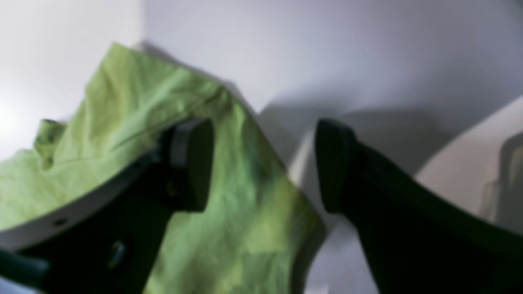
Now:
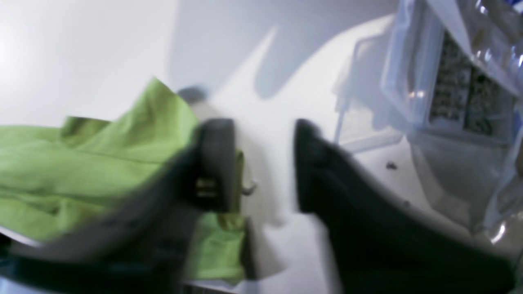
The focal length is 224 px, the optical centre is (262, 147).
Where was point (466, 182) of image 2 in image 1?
out of view
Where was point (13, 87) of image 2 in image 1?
out of view
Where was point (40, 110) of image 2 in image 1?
out of view
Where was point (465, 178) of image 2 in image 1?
out of view
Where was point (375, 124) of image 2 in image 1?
out of view
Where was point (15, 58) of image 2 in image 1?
out of view
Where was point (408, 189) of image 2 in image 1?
out of view
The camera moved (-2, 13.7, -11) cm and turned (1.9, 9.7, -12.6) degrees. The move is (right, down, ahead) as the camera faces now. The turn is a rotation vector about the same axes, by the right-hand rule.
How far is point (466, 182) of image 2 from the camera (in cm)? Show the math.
Same point in image 1: out of view, so can't triangulate
Depth by eye ≈ 21.5 cm
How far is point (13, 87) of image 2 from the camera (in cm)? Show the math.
Same point in image 1: out of view, so can't triangulate
Depth by eye ≈ 26.6 cm
